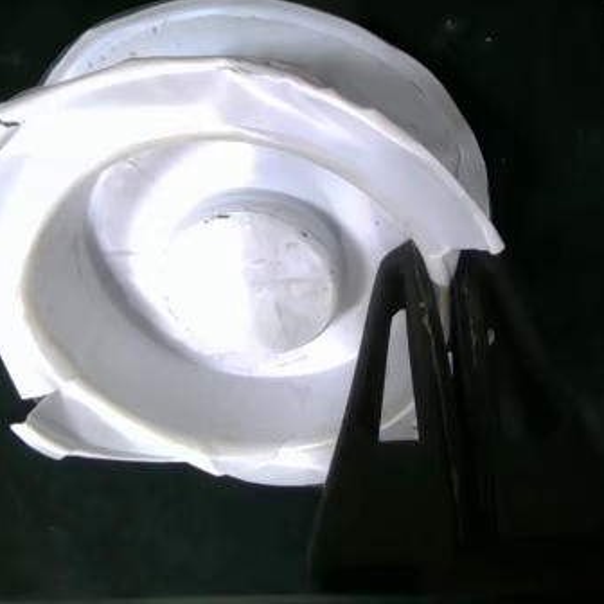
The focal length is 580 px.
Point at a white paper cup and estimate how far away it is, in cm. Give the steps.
Pixel: (213, 324)
Opposite edges: (38, 449), (360, 29)
Apparent size = sqrt((360 - 38)^2 + (449 - 29)^2) = 529 px
Real size ≈ 11.9 cm
Depth = focal length * real size / apparent size = 580 * 11.9 / 529 = 13.0 cm
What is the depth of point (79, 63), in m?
0.121
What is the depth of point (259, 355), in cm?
13.9
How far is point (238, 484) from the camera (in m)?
0.211
